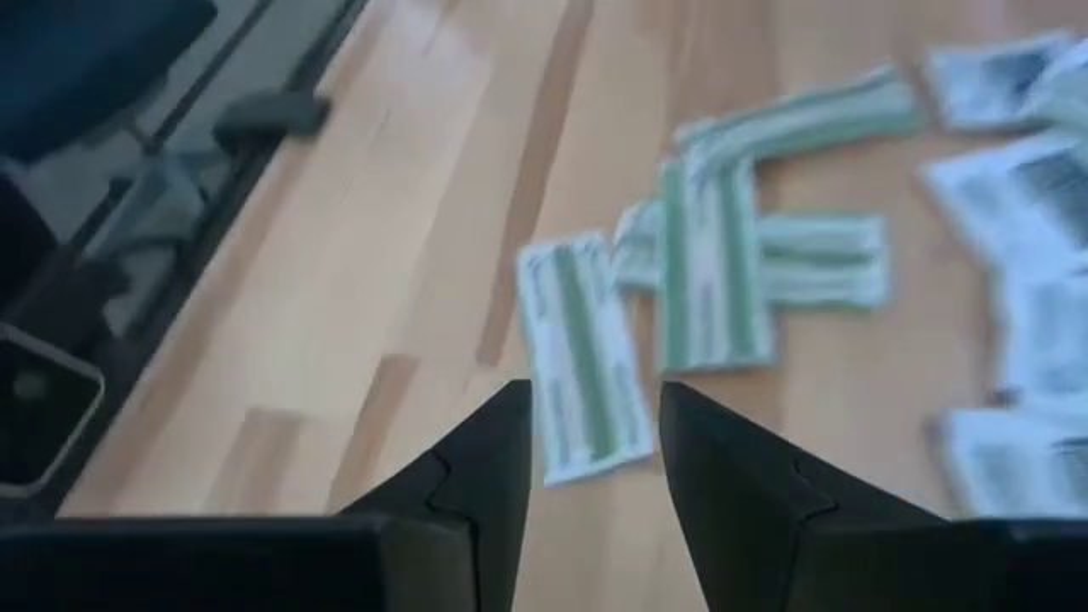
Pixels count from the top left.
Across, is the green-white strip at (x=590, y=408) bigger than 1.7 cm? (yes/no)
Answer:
yes
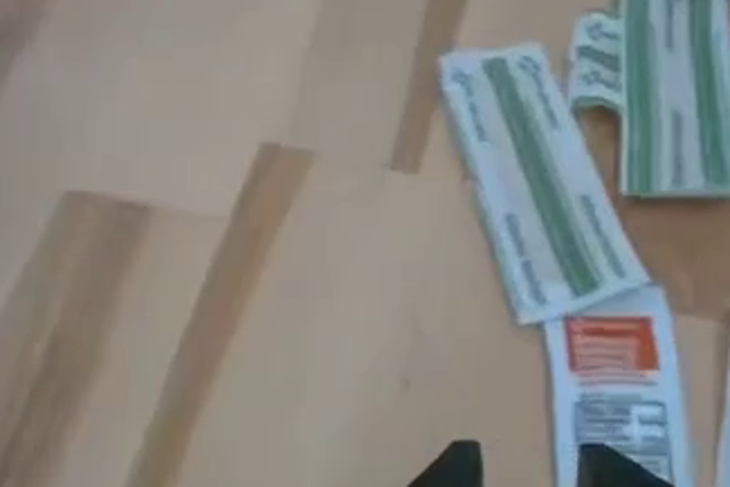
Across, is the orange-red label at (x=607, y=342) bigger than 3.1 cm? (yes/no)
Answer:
no
